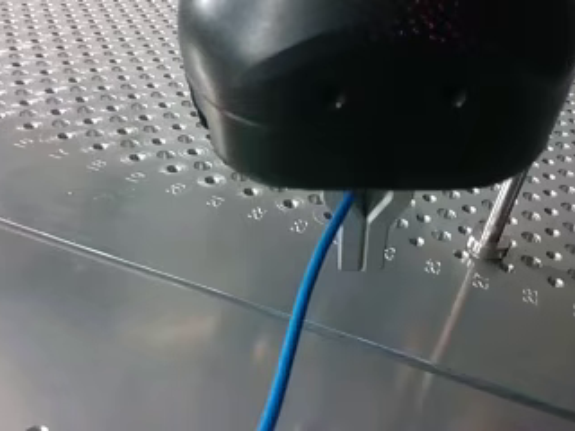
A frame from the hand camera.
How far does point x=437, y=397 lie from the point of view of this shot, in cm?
16.9 cm

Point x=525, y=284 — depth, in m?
0.222 m

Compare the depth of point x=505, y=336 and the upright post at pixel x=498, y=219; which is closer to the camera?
Point x=505, y=336

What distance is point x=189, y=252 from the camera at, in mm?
216 mm

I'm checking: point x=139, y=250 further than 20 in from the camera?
No

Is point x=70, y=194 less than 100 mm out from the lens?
No

